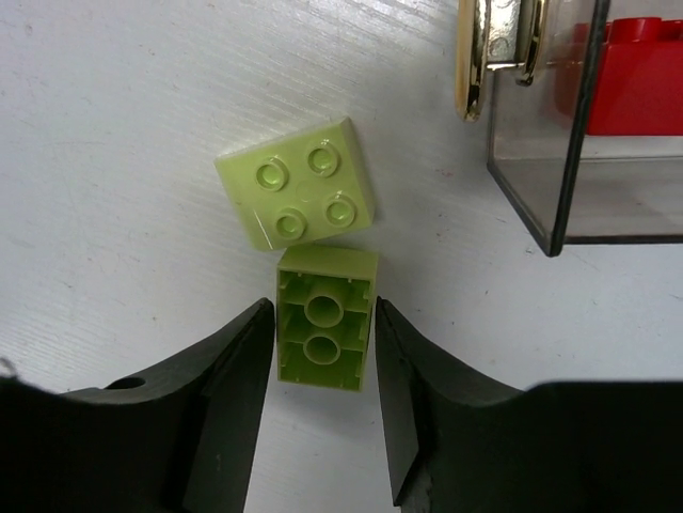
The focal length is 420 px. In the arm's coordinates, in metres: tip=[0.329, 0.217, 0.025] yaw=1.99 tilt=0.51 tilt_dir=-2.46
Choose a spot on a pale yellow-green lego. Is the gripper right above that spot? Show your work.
Pale yellow-green lego: pixel (326, 342)
Spot straight below the gripper: (324, 309)
Offset right in the picture ~ 0.001 m
Offset up in the picture ~ -0.009 m
Picture right, in the arm's axes = (cos(yaw), sin(yaw)) = (cos(1.99), sin(1.99)) = (-0.407, 0.913)
Picture up, in the arm's axes = (-sin(yaw), cos(yaw)) = (-0.913, -0.407)
Move = offset right * picture right + offset up * picture up = 0.001 * (-0.407, 0.913) + (-0.009) * (-0.913, -0.407) = (0.008, 0.005) m
New position = tip + move = (0.329, 0.217) + (0.008, 0.005) = (0.337, 0.222) m
Length of the move = sqrt(0.008**2 + 0.005**2) = 0.009 m
Lined up (within 0.02 m)? 0.009 < 0.02, so yes
